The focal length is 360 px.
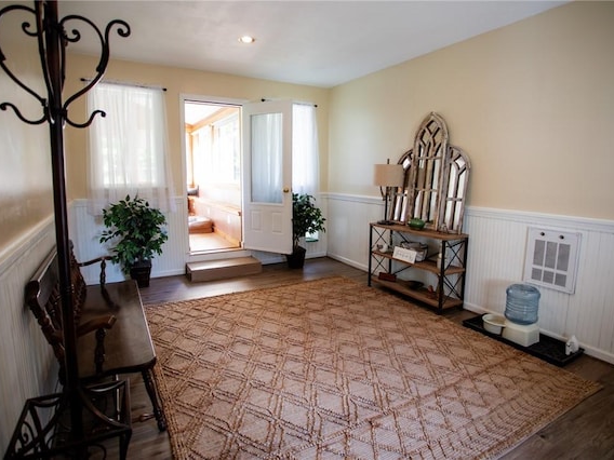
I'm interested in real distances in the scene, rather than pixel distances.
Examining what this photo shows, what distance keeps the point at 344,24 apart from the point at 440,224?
208 cm

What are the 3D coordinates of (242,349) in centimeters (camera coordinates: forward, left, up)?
(284, 50, -93)

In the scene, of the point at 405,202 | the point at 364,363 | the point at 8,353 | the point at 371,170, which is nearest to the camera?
the point at 8,353

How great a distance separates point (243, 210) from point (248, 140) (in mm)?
971

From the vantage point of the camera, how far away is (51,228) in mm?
2589

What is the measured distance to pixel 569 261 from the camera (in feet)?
9.21

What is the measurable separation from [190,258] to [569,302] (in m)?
4.24

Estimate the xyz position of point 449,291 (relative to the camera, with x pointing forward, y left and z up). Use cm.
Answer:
(379, -150, -64)

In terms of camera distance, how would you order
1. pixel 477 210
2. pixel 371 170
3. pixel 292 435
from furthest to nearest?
pixel 371 170 > pixel 477 210 > pixel 292 435

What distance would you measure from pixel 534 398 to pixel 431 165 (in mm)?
2340

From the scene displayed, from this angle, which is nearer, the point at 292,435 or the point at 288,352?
the point at 292,435

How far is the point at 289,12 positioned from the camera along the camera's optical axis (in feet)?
9.62

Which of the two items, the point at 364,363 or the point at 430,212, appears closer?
the point at 364,363

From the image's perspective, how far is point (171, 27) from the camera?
3.28 meters

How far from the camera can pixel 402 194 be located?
4142 millimetres

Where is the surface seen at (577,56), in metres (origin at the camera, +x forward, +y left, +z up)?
(2.67, -2.03, 1.30)

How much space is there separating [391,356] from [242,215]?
10.7ft

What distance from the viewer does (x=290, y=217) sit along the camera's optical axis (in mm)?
4964

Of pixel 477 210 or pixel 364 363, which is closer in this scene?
pixel 364 363

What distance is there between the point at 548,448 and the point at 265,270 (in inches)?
150

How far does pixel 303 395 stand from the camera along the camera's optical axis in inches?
88.9

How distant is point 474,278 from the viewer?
3.58 metres

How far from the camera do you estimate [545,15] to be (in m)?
2.84
